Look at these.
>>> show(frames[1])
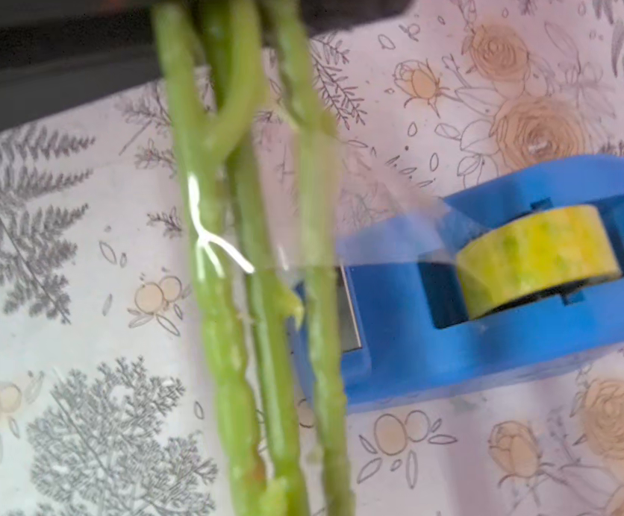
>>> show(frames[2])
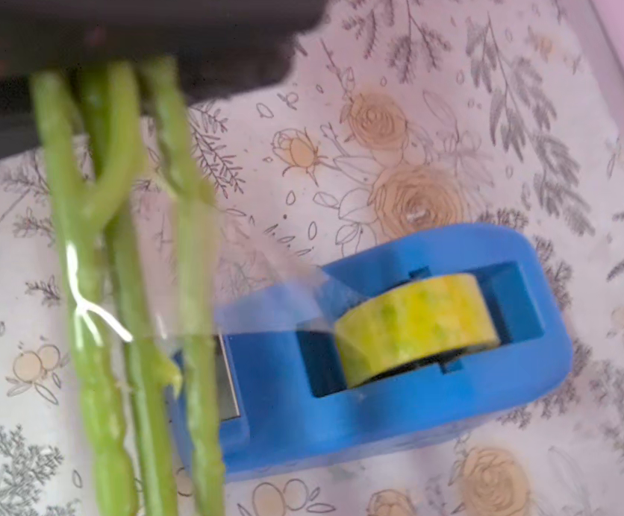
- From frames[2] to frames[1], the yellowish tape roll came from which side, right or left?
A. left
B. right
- A
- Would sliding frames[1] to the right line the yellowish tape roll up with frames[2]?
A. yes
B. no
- B
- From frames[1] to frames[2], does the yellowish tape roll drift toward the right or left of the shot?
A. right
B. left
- B
